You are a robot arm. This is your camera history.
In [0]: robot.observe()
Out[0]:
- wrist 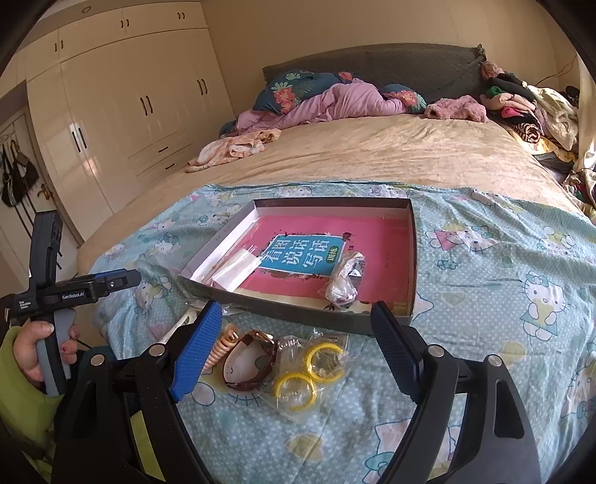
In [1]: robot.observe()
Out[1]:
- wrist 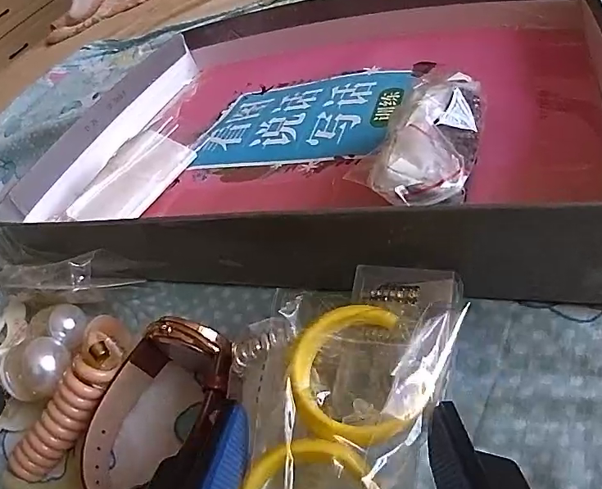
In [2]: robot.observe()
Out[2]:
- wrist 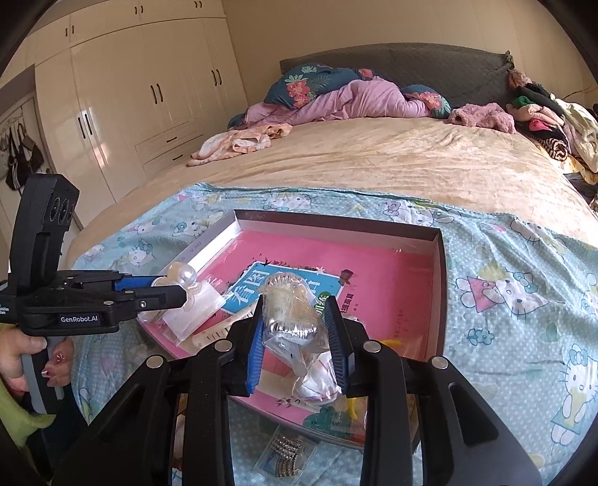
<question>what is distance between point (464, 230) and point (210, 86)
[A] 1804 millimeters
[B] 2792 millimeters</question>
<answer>[B]</answer>
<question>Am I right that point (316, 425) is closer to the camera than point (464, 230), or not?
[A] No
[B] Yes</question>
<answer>[B]</answer>
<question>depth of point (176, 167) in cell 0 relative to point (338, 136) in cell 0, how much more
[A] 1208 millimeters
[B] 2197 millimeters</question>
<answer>[A]</answer>
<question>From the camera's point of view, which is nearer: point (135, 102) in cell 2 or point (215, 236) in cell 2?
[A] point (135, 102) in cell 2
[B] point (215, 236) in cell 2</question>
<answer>[B]</answer>
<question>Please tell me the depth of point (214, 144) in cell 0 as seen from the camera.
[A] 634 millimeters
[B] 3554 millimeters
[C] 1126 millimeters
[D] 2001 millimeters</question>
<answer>[C]</answer>
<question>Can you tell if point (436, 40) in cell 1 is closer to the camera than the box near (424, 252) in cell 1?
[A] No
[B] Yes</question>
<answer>[A]</answer>
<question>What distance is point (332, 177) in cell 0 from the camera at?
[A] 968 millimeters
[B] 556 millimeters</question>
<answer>[B]</answer>
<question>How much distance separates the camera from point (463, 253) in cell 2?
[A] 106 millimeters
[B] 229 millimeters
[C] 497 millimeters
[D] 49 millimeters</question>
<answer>[B]</answer>
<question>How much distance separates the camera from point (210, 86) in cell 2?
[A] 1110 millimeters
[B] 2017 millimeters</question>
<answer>[B]</answer>
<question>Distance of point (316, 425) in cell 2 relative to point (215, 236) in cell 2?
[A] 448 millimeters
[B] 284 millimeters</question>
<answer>[B]</answer>
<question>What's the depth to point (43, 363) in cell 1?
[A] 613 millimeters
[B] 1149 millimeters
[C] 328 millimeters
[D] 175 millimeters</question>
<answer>[D]</answer>
